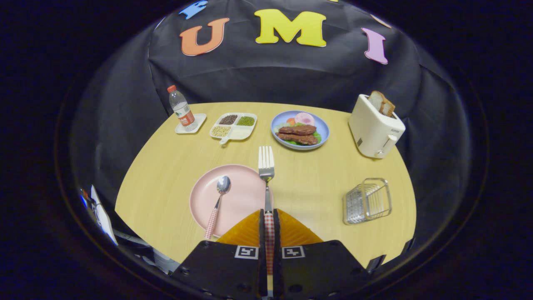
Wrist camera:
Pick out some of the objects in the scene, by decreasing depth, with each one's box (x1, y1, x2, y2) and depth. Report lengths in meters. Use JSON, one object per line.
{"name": "white coaster", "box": [175, 113, 207, 134], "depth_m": 0.514}
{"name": "blue plate", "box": [271, 110, 329, 150], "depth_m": 0.450}
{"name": "white divided dish", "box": [210, 112, 257, 145], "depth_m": 0.444}
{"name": "brown meat", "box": [279, 125, 316, 135], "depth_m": 0.409}
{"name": "brown meat", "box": [276, 132, 318, 145], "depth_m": 0.388}
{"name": "plastic bottle", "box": [167, 85, 197, 131], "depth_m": 0.361}
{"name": "silver spoon", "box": [204, 175, 231, 239], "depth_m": 0.311}
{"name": "pink plate", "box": [189, 165, 266, 237], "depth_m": 0.302}
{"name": "white toaster", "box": [349, 94, 405, 158], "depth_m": 0.301}
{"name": "metal wire basket", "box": [343, 178, 392, 225], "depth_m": 0.264}

